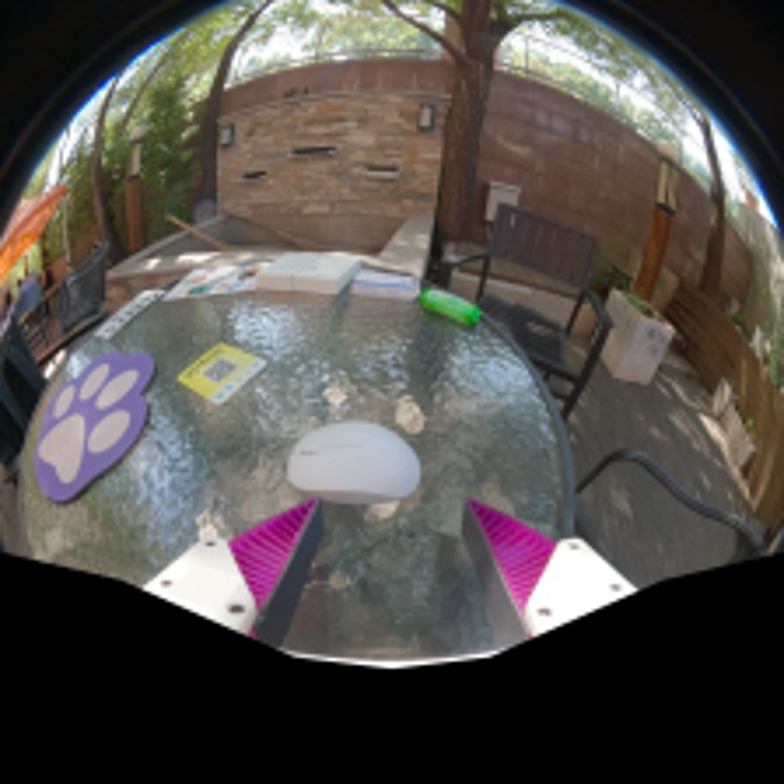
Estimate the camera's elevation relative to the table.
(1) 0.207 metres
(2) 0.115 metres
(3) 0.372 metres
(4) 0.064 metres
1
